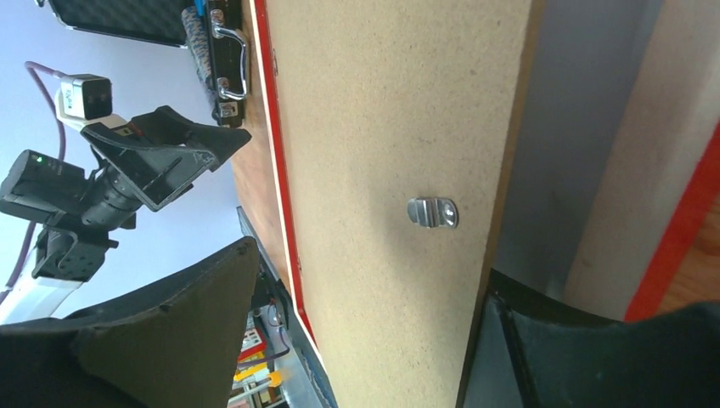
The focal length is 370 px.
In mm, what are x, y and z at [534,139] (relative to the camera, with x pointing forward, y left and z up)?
(122, -60, 21)

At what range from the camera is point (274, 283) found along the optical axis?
68.8 cm

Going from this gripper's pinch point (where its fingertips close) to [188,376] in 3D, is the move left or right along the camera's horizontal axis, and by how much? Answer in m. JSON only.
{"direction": "left", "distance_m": 0.036}

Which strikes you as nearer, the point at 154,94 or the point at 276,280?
the point at 276,280

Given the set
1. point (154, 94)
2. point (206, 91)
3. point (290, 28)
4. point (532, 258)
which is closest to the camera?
point (532, 258)

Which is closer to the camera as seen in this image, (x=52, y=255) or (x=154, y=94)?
(x=52, y=255)

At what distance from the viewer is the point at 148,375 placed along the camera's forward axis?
0.239 feet

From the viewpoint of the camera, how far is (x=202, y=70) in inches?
20.88

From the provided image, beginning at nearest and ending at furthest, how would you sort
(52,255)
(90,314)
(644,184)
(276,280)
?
(90,314) → (644,184) → (52,255) → (276,280)

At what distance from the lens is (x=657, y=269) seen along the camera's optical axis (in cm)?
9.8

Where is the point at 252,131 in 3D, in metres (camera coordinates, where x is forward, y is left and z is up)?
(0.548, 0.156, 0.106)

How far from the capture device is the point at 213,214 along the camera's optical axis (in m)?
0.947

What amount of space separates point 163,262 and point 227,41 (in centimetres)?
69.3

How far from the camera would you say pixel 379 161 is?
158mm

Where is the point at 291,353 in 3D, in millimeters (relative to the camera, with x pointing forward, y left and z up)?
(728, 130, -303)

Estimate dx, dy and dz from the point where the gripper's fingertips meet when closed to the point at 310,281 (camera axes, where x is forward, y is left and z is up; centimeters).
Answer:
(25.0, 4.4, -6.9)

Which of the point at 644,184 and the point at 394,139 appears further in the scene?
the point at 394,139

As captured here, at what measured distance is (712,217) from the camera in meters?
0.085

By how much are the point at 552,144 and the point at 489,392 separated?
0.254ft

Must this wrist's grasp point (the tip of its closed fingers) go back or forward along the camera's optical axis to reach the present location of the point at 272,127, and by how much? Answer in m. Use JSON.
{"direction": "forward", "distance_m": 0.210}

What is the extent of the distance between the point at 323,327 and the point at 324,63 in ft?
0.904

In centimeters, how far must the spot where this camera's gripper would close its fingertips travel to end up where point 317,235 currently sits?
16.6

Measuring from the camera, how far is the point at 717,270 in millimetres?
87

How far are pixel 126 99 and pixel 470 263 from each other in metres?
0.865

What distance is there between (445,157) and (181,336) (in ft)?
0.279

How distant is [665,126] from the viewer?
89 millimetres

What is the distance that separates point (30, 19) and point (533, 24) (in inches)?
35.22
